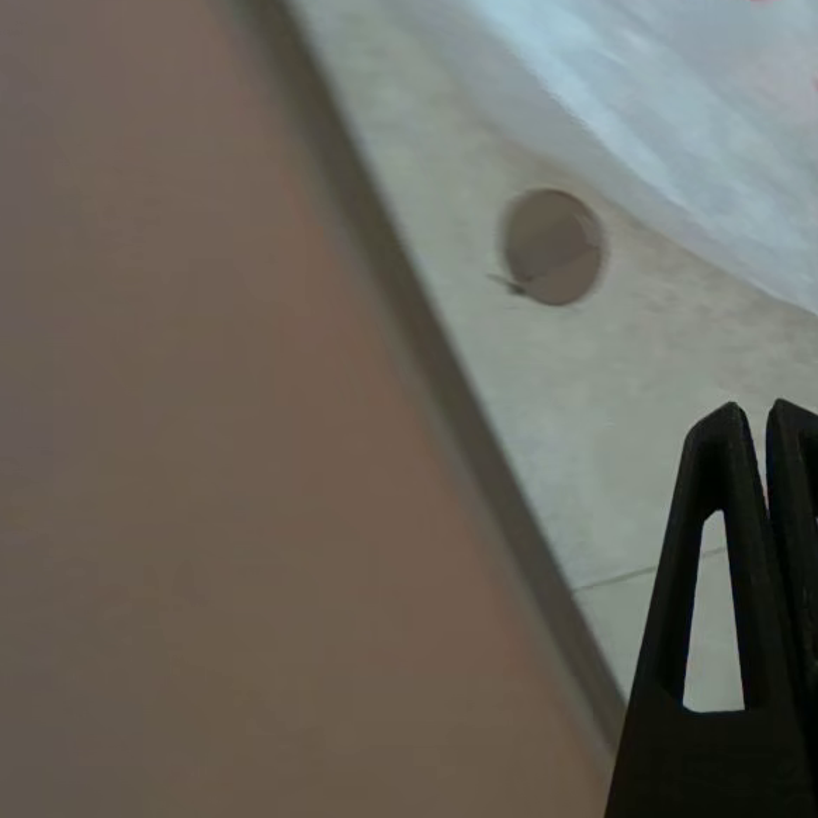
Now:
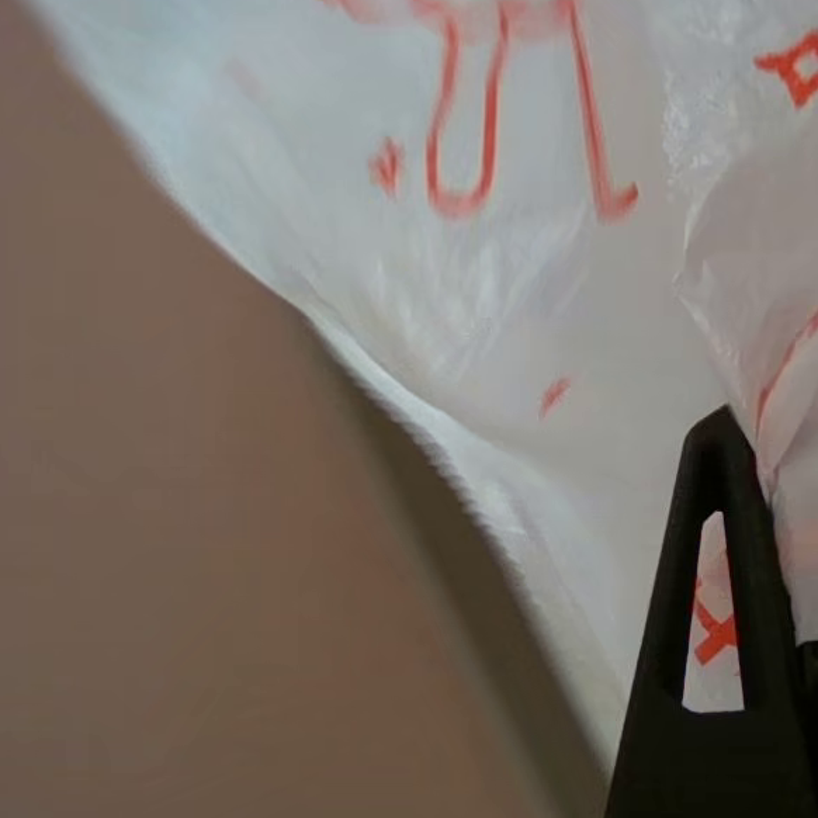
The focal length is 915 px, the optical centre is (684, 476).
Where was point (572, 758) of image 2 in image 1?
[485, 480]
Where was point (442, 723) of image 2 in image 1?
[389, 435]
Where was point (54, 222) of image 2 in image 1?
out of view
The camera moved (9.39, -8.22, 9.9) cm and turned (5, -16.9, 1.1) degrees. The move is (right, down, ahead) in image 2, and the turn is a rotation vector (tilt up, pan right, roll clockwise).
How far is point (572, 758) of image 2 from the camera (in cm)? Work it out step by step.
In image 1: (485, 480)
Lens distortion: small
With the camera's turn undone = (485, 480) rotated by (-5, 16.9, -1.1) degrees = (759, 561)
Disparity in y = 561 - 758 = -197 px
Pixels from centre = 561 - 476 = 85 px
Depth = (focal length × move down - pixels from centre × move ahead) / disparity = (915 × (-8.22) - 85 × 9.9) / (-197) = (-7521.3 - 841.5) / (-197) = -8362.8 / (-197) = 42.5 cm
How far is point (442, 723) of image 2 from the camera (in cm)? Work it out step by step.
In image 1: (389, 435)
Lens distortion: small
With the camera's turn undone = (389, 435) rotated by (-5, 16.9, -1.1) degrees = (669, 518)
Disparity in x = 669 - 442 = 227 px
Pixels from centre = 669 - 684 = -15 px
Depth = (focal length × move right - pixels from centre × move ahead) / disparity = (915 × 9.39 - (-15) × 9.9) / 227 = (8591.85 - (-148.5)) / 227 = 8740.35 / 227 = 38.5 cm
